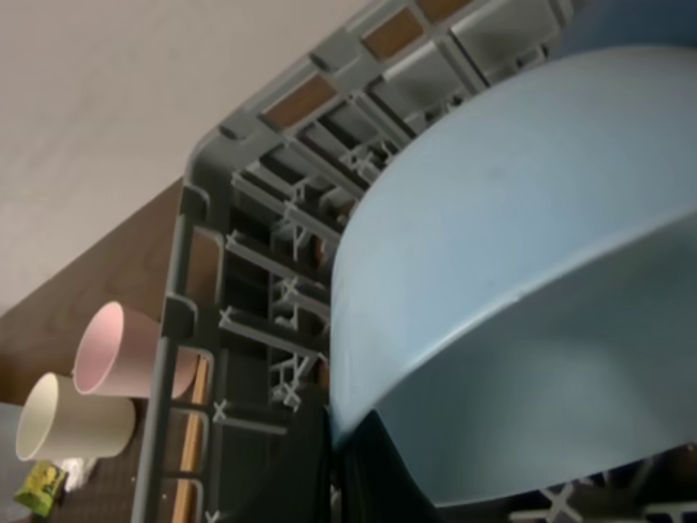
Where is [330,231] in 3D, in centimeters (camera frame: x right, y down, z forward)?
(-1.4, -2.3, 36.6)

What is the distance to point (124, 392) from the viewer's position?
379 mm

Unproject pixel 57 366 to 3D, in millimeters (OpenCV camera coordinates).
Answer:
(-416, 150, 649)

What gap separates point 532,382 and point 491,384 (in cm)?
1.4

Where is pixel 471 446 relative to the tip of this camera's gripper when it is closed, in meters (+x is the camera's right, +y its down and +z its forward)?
(0.043, 0.023, 0.053)

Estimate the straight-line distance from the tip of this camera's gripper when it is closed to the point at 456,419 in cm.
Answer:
6.7

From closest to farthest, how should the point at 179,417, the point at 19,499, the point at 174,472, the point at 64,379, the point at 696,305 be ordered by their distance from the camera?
the point at 696,305
the point at 174,472
the point at 179,417
the point at 64,379
the point at 19,499

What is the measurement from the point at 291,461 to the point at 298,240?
319 mm

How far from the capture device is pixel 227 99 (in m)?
0.51

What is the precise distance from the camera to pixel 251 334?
0.29 meters

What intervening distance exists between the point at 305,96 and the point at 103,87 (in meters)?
0.28

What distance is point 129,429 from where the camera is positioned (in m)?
0.46

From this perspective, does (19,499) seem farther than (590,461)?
Yes

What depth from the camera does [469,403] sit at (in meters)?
0.15

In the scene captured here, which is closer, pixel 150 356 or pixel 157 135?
pixel 150 356

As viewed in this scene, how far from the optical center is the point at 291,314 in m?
0.37

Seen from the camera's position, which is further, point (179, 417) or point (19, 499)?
point (19, 499)

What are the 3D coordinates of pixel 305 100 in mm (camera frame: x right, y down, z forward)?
(-32, -119, 349)

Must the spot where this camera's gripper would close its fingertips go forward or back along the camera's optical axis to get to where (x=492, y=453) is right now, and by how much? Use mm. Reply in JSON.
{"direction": "forward", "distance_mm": 54}

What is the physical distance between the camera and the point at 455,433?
0.481 feet

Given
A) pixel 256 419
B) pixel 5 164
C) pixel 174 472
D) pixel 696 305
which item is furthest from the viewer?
pixel 5 164

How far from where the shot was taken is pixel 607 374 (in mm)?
153

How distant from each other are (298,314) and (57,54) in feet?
1.20

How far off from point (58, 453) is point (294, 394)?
0.24 m

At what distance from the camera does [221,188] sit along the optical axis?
0.38 meters

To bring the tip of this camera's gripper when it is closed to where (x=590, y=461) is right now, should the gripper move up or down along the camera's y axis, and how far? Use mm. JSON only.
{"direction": "down", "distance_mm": 28}

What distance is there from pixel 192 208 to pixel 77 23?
0.769ft
